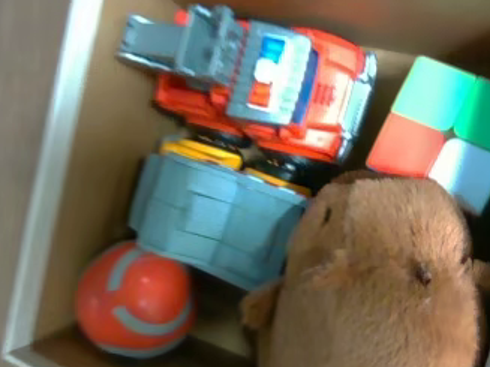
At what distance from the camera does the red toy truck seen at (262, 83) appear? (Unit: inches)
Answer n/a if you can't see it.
7.9 inches
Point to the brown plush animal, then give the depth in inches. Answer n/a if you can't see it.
(379, 322), 6.0 inches
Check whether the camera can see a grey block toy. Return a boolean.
true
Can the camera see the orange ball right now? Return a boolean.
true
